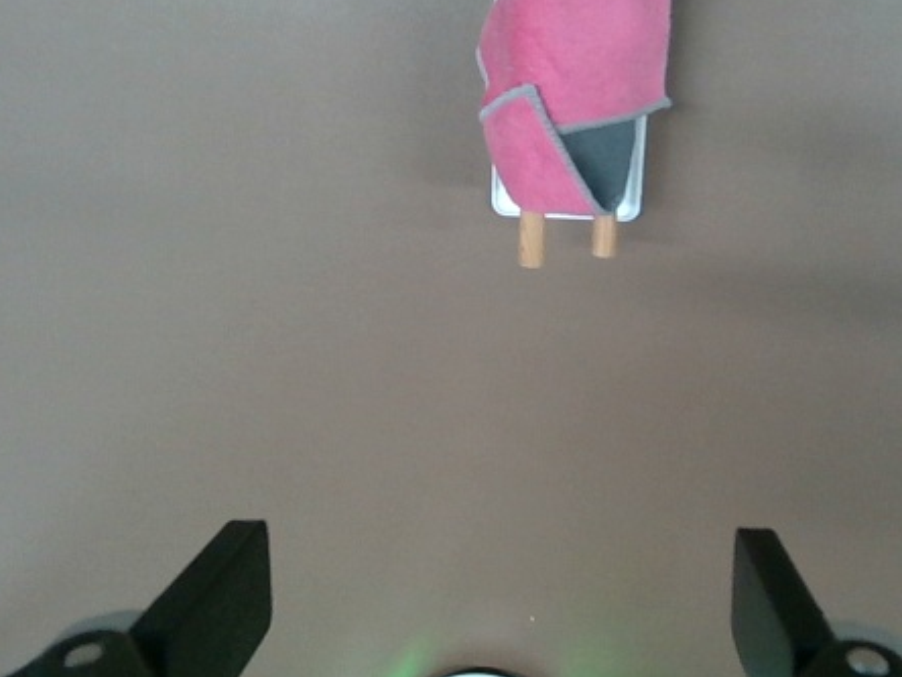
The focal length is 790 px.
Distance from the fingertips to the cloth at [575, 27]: 12.3 inches.
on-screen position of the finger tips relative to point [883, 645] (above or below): Above.
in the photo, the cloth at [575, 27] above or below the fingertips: Above.
